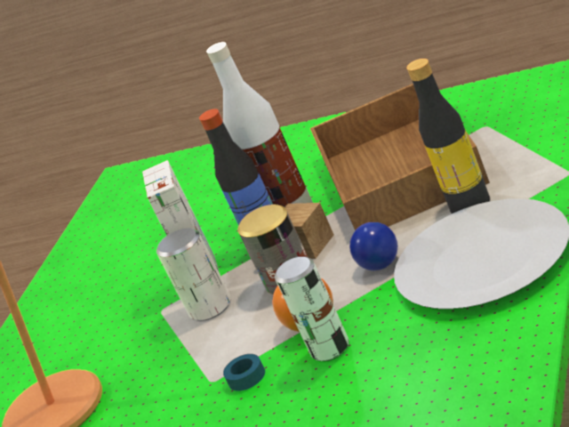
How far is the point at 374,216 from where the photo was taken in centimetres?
195.0

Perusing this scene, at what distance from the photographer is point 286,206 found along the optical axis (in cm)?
200.3

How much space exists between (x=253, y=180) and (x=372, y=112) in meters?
0.299

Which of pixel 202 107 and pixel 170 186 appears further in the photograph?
pixel 202 107

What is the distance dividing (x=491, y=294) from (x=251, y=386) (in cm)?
33.0

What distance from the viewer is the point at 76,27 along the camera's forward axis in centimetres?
563.7

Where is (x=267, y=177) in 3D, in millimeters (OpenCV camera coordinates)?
(-26, -54, 2025)

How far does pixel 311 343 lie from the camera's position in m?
1.722

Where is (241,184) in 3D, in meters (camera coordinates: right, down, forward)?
(-0.063, -0.042, 1.973)

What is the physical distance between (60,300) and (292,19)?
8.975ft

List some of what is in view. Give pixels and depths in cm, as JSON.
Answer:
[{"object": "bottle", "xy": [258, 132], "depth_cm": 199.1}, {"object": "can", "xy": [194, 274], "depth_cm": 189.4}]

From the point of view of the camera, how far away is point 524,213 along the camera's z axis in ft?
5.996

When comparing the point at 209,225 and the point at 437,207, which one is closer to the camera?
the point at 437,207

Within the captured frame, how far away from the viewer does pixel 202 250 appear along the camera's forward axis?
1.897 meters

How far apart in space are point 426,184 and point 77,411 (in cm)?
58.2

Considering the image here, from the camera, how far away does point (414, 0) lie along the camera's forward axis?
175.32 inches

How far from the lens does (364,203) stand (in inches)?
76.31

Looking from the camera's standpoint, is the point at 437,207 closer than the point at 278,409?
No
